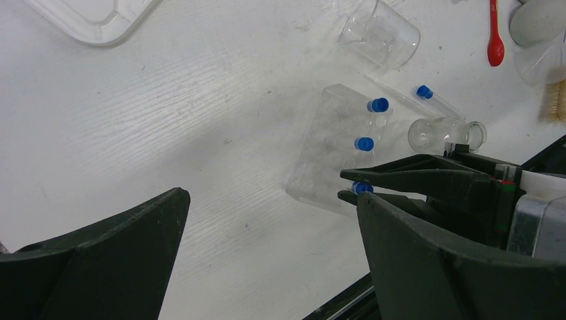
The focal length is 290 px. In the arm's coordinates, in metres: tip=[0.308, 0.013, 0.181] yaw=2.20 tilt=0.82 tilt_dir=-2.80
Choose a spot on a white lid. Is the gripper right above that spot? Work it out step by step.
White lid: pixel (97, 21)
Spot straight below the gripper: (231, 161)
Error right in the image ≈ -0.123 m
Error up in the image ≈ 0.132 m
Image right, in the arm's axes = (cos(yaw), sin(yaw)) = (cos(2.20), sin(2.20)) = (-0.589, 0.808)
Image up, in the arm's axes = (-sin(yaw), cos(yaw)) = (-0.808, -0.589)
Move = error right × image right + error up × image up = -0.123 × (-0.589, 0.808) + 0.132 × (-0.808, -0.589) = (-0.034, -0.177) m
New position = tip + move = (0.308, 0.013) + (-0.034, -0.177) = (0.274, -0.164) m
Length of the move = √((-0.034)² + (-0.177)²) = 0.180 m
Lined up (within 0.02 m)? 0.180 ≥ 0.02, so no
